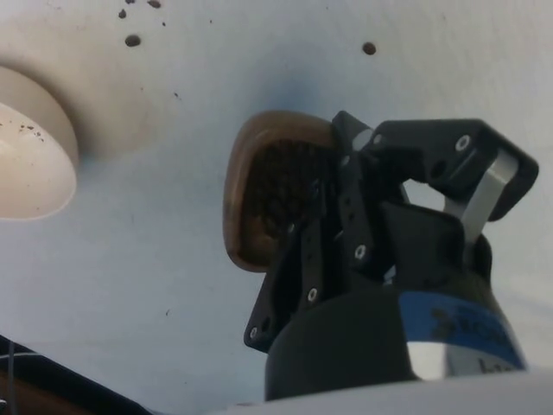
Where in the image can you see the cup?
(269, 189)

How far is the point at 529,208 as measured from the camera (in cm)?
43.9

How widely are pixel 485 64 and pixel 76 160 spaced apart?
10.51 inches

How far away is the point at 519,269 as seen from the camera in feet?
1.671

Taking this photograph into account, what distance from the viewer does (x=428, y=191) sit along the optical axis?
1.406 feet

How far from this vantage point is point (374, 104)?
0.358 meters

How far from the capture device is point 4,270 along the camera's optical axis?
1.774 ft

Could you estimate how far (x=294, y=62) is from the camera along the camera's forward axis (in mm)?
334

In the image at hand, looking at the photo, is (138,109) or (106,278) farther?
(106,278)

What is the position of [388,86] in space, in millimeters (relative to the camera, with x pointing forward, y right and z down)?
(347, 73, -85)

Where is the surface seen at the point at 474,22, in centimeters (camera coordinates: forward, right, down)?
(30.9, 11.5, -11.3)

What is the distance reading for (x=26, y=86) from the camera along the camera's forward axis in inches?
12.73

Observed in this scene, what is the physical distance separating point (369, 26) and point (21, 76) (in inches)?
8.50

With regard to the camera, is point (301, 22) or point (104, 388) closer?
point (301, 22)

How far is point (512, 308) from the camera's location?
22.41 inches

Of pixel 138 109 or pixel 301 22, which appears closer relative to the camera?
pixel 301 22

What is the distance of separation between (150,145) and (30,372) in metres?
0.521

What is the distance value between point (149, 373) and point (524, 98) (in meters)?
0.607
